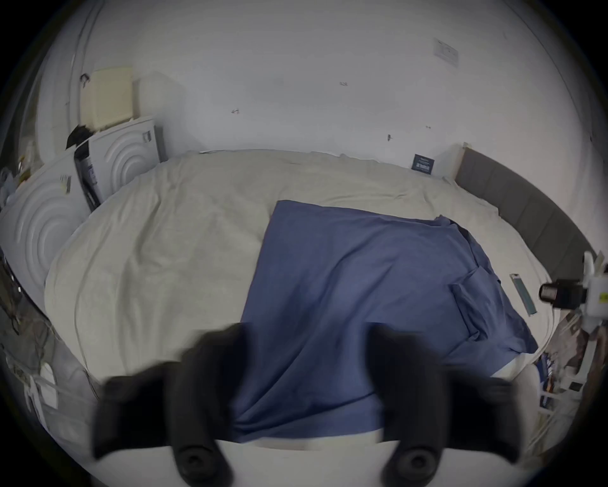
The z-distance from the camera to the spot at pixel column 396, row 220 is 17 inches.
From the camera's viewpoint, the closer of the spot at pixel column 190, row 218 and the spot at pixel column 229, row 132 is the spot at pixel column 190, row 218.
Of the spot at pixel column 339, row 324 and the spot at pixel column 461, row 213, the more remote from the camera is the spot at pixel column 461, row 213.
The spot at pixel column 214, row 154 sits 34 inches from the camera.
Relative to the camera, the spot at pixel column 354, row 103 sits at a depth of 33 inches.
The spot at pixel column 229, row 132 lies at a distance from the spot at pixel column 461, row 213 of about 53 inches.
